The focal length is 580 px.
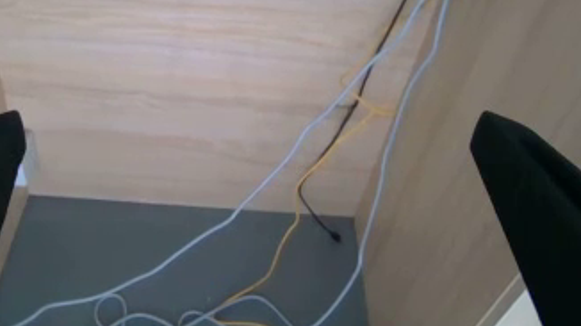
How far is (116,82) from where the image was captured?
3.394ft

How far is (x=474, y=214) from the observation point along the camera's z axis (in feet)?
2.713

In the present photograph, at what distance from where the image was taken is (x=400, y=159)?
1082mm

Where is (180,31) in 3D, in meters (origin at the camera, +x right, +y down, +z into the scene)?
(-0.179, -0.213, 0.972)

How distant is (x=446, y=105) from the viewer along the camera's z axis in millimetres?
921

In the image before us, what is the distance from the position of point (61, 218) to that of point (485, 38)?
858mm

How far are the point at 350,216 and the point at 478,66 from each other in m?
0.551

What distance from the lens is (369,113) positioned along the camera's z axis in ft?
3.650

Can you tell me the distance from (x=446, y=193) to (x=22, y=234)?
2.642ft

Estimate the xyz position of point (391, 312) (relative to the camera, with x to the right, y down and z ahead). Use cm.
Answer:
(16.9, 25.9, 108.0)

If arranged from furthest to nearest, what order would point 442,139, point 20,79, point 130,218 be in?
point 130,218 > point 20,79 > point 442,139

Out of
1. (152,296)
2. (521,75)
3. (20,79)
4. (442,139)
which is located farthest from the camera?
(152,296)

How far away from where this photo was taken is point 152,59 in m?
1.006

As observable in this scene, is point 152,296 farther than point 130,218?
No

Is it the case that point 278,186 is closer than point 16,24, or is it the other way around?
point 16,24

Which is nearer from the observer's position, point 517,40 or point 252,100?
point 517,40

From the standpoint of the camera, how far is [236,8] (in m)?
0.950

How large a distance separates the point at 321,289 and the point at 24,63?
0.696 metres

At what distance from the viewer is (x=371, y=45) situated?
1.015 metres

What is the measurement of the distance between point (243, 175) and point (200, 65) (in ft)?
0.926

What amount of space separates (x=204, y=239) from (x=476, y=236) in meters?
0.583

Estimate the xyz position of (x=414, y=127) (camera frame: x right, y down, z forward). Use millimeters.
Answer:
(198, -56, 1027)

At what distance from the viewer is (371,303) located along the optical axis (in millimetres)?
1176
